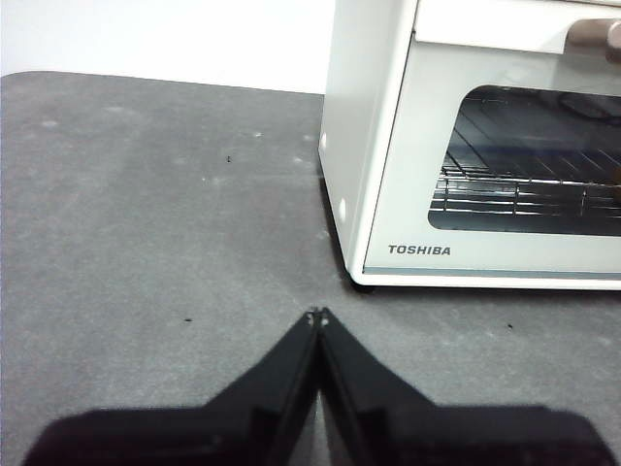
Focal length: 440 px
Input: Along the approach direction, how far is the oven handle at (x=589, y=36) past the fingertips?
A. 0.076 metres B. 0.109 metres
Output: B.
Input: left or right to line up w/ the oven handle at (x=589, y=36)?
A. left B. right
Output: B.
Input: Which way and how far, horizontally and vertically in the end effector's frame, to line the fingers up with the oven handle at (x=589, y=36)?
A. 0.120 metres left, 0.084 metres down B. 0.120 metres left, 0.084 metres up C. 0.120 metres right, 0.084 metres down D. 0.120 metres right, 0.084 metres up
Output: D.
